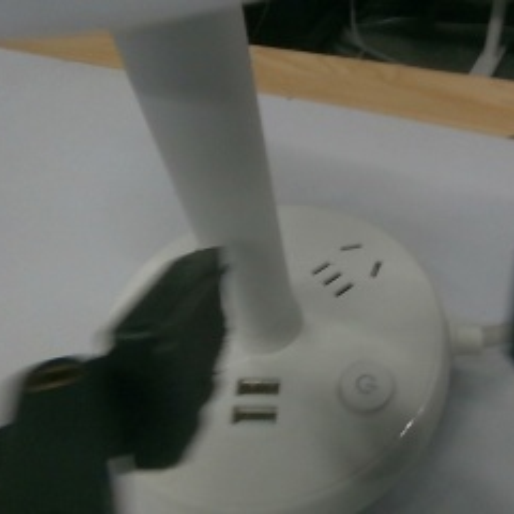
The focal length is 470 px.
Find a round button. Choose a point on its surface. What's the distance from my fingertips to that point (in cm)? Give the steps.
Where the fingertips would meet: pixel (359, 283), depth ≈ 11.2 cm
Round button: pixel (365, 380), depth ≈ 13.7 cm
Forward = object depth − fingertip depth = 13.7 − 11.2 = 2.5 cm
Right of the fingertips ≈ 0.4 cm
Down from the fingertips ≈ 3.0 cm
Straight-line distance = √(forward² + right² + down²) = √(2.5² + 0.4² + 3.0²) = 3.9 cm
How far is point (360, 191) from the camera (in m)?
0.238
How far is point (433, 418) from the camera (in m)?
0.136
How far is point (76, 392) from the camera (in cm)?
5.7
